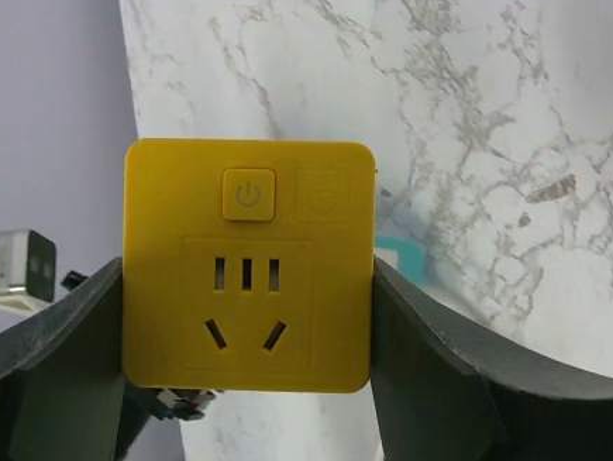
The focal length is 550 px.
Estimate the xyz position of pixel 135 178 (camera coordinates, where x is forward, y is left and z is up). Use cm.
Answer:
(12.7, 4.0, 1.2)

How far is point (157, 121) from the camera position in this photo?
586 millimetres

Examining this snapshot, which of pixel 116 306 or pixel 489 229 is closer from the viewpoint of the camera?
pixel 116 306

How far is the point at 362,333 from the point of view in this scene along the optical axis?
0.129 metres

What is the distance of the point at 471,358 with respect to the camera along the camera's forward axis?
0.085 metres

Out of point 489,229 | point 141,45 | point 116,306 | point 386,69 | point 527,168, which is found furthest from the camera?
point 141,45

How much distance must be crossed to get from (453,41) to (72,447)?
27.9 cm

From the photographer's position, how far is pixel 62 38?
24.43 inches

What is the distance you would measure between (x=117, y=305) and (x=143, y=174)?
0.031 metres

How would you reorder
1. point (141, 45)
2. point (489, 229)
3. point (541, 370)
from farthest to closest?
1. point (141, 45)
2. point (489, 229)
3. point (541, 370)

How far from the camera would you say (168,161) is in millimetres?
126

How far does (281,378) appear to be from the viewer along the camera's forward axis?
12.8 cm

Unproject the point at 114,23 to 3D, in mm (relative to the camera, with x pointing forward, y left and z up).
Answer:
(660, 241, 261)

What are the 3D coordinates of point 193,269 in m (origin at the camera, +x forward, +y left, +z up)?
(0.126, 0.026, -0.009)

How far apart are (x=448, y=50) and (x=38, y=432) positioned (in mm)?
287

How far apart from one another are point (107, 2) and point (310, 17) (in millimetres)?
395

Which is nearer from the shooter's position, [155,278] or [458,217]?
[155,278]

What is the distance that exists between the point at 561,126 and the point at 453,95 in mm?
62

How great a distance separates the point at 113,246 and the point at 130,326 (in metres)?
0.575

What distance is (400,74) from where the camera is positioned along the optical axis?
33.3 centimetres

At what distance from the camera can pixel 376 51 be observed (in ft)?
1.127

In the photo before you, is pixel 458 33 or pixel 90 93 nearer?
pixel 458 33

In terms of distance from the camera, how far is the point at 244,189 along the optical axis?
0.410 ft
